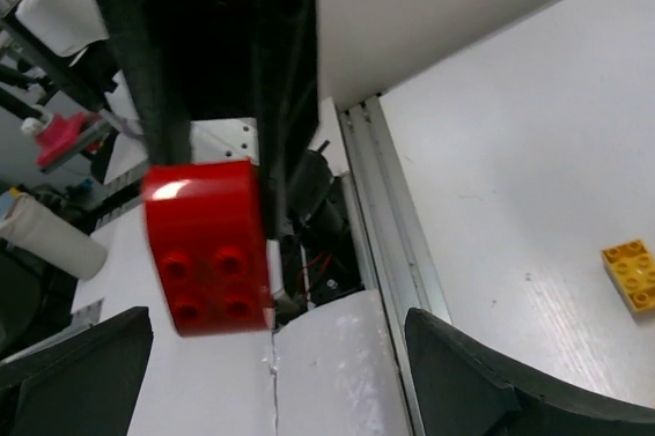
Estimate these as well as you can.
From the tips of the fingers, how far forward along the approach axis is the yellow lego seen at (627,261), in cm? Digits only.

16.9

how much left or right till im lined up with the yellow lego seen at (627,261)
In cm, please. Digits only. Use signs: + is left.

-29.2

